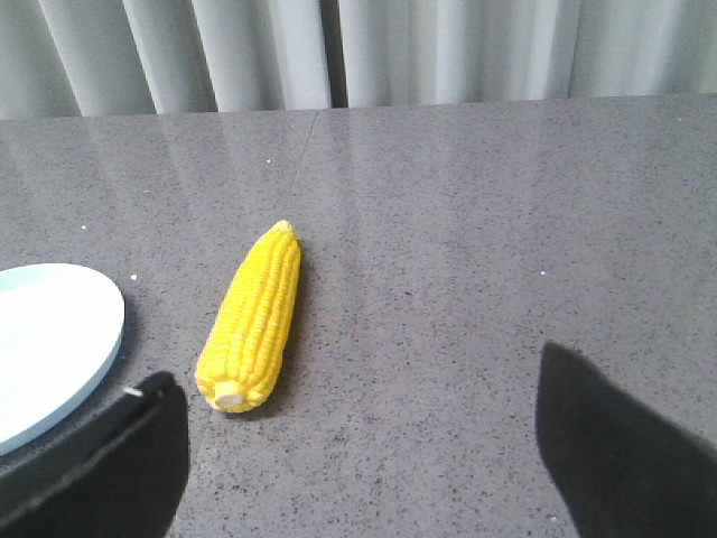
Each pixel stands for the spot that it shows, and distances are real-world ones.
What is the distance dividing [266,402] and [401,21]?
1.636ft

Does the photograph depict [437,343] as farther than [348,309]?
No

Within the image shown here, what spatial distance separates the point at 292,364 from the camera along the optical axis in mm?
378

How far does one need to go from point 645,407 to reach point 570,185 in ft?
1.550

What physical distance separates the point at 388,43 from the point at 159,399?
653 millimetres

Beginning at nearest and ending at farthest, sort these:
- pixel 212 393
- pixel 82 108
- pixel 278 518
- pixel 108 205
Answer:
1. pixel 278 518
2. pixel 212 393
3. pixel 108 205
4. pixel 82 108

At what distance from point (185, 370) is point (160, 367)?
0.019m

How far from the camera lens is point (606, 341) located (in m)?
0.372

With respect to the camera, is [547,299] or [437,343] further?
[547,299]

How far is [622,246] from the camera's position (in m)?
0.450

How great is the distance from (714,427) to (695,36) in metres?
0.527

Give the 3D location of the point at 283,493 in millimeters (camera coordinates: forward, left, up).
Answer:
(305, 39, -130)

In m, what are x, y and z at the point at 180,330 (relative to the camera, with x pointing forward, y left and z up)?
(0.414, 0.130, -0.055)

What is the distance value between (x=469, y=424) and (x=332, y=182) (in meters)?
0.311

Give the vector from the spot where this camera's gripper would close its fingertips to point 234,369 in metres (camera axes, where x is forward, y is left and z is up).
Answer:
(0.206, 0.073, -0.034)

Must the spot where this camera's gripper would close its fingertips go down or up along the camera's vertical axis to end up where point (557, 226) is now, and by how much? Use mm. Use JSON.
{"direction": "up", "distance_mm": 57}

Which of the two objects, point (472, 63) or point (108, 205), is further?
point (472, 63)

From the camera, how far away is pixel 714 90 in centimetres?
67.9

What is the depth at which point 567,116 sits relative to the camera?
0.646 meters

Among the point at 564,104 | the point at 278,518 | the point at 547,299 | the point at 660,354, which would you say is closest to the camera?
the point at 278,518

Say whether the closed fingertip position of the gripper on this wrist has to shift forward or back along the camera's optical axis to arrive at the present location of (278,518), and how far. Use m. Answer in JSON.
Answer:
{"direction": "forward", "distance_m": 0.178}

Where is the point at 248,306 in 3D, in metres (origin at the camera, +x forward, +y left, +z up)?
(0.358, 0.069, -0.033)

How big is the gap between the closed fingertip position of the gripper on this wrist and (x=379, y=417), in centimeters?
23.3

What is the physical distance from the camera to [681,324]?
0.380 m

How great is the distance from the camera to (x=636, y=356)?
1.181 ft

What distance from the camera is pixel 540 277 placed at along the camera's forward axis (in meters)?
0.428

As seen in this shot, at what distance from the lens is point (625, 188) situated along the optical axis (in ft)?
1.695
